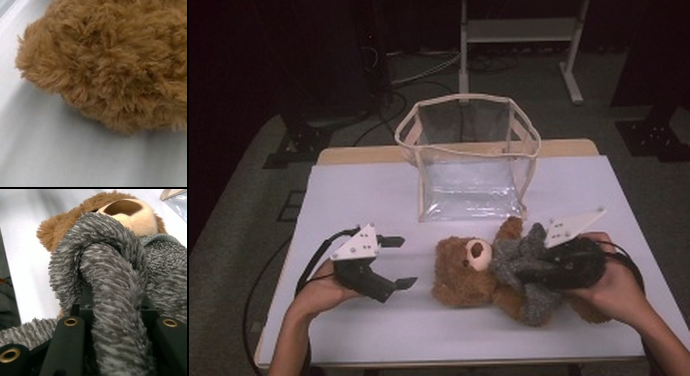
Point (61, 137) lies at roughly 22.0cm from the camera.
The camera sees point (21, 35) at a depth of 29.3cm.
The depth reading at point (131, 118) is 18.3cm.
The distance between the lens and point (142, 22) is 15.3cm.
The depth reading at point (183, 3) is 15.6cm.
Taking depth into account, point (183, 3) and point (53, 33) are 7.2cm apart.
